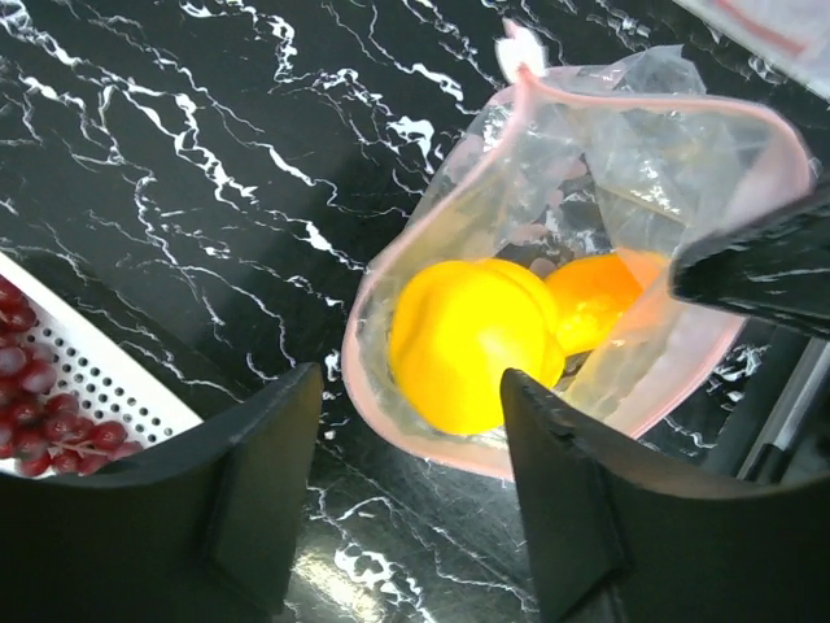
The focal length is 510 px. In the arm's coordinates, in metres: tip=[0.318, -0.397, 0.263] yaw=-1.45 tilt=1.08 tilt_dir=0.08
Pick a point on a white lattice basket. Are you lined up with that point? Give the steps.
White lattice basket: pixel (113, 388)
Spot straight below the gripper: (400, 394)
Gap right in the picture: about -0.204 m
Gap up in the picture: about 0.013 m
Picture right, in the arm's axes = (cos(yaw), sin(yaw)) = (cos(-1.45), sin(-1.45)) = (0.121, -0.993)
Picture up, in the arm's axes = (-sin(yaw), cos(yaw)) = (0.993, 0.121)
Move = gap right * picture right + gap up * picture up = -0.204 * (0.121, -0.993) + 0.013 * (0.993, 0.121) = (-0.012, 0.204) m
Goal = tip + move = (0.318, -0.397) + (-0.012, 0.204) = (0.306, -0.193) m
Distance to move = sqrt((-0.012)^2 + 0.204^2) = 0.204 m
Lined up (within 0.02 m)? 0.204 >= 0.02, so no
